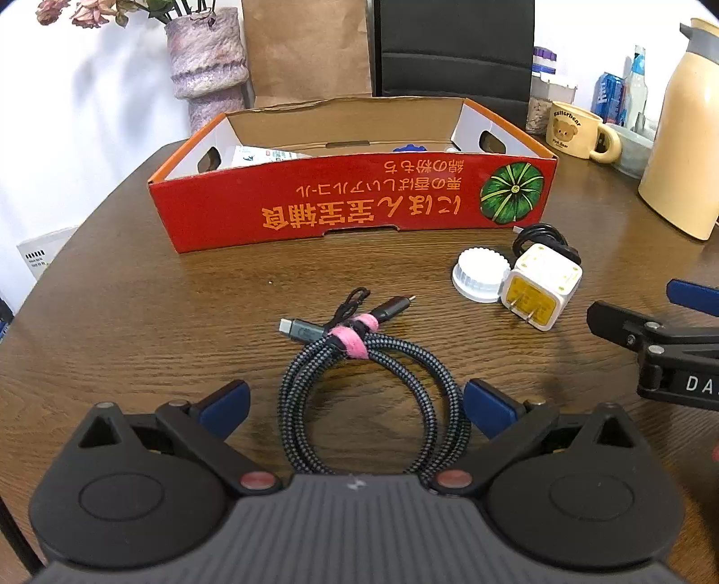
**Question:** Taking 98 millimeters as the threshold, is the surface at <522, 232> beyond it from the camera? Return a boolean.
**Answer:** True

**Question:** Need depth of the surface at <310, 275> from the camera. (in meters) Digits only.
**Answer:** 0.233

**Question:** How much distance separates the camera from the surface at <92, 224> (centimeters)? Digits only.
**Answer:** 33.2

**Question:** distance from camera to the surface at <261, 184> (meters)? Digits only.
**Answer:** 0.222

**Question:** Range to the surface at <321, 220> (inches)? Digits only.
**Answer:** 9.9

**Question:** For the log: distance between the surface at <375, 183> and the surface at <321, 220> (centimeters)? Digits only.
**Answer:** 5.1

